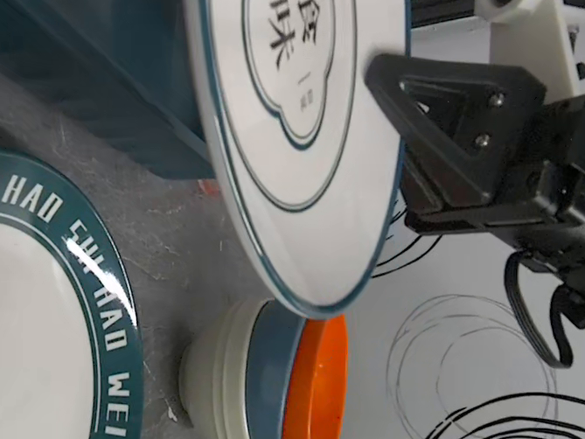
**Find the distance between point (514, 115) and the camera.**
316 mm

**Need to know if point (476, 87) is further from the camera than point (340, 16).**
yes

**Compare the depth of point (202, 417) and point (222, 103). Which is farther?**
point (202, 417)

**Find the distance between point (222, 103) and point (123, 403).**
210 mm

**How far from the camera would you say point (123, 403) is?**
304 mm

**From point (363, 232), how far is point (340, 16)?**
88 mm

**What is the distance between the camera and point (363, 232)?**
271 mm

**Length of the straight line joining point (202, 417) and point (514, 115)?**
247 mm

